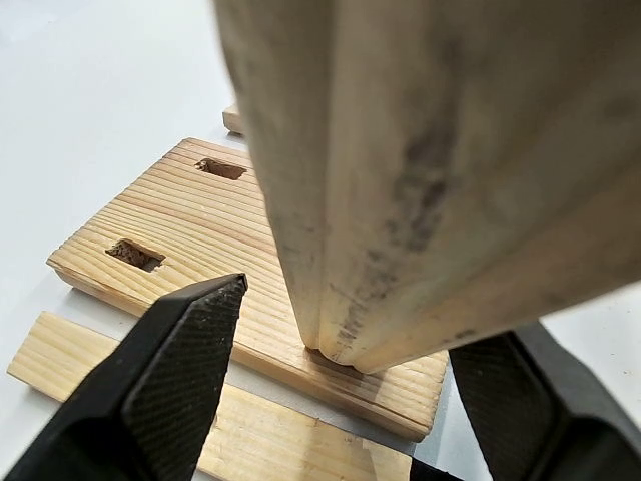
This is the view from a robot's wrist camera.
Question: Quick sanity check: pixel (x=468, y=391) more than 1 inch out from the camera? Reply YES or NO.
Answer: YES.

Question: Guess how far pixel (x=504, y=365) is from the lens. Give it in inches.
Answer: 2.5

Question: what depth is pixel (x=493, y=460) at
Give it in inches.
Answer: 2.6

